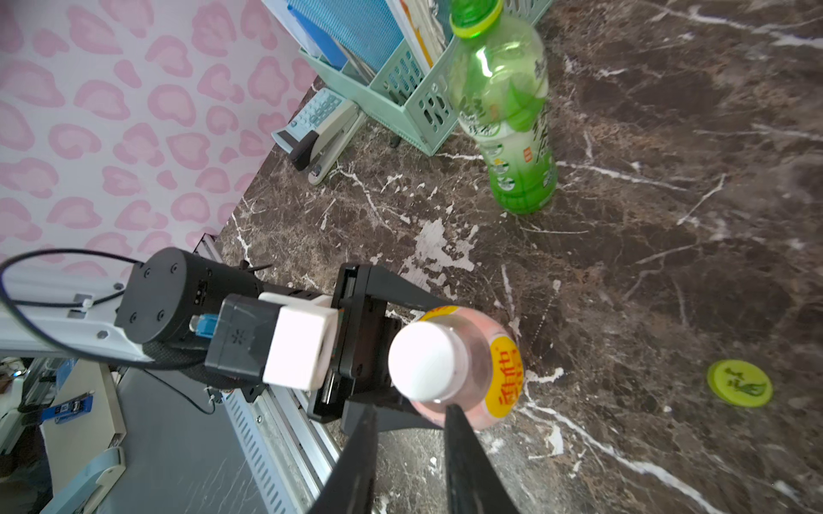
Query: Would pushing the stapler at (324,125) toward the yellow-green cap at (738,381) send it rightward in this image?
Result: Yes.
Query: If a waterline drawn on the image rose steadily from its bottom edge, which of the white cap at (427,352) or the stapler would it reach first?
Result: The white cap.
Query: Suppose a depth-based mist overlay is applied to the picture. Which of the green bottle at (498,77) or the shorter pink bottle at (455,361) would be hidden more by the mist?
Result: The green bottle.
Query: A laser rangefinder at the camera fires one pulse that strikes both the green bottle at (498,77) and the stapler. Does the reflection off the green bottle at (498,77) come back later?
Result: No.
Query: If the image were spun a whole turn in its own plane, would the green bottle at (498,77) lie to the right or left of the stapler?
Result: Right.
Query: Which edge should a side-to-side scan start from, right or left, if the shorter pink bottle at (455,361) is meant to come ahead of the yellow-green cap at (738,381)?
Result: Left.
